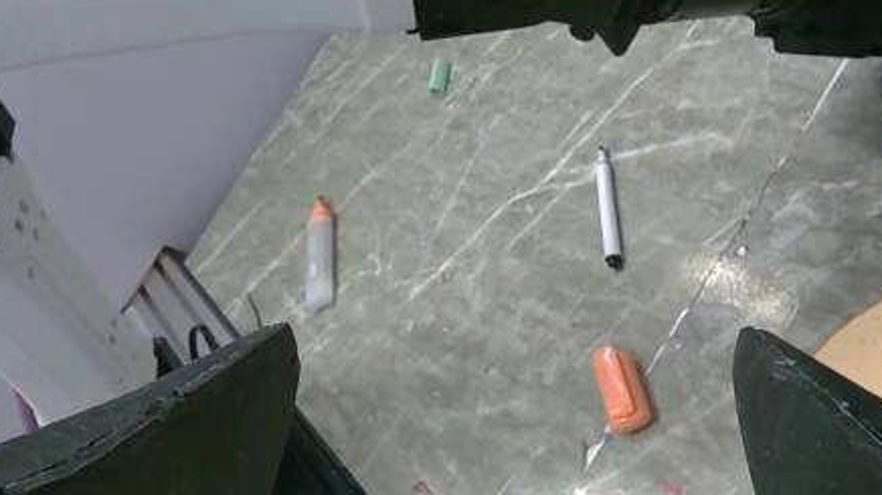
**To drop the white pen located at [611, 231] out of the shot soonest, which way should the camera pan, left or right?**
Left

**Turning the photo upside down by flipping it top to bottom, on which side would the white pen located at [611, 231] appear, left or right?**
Right

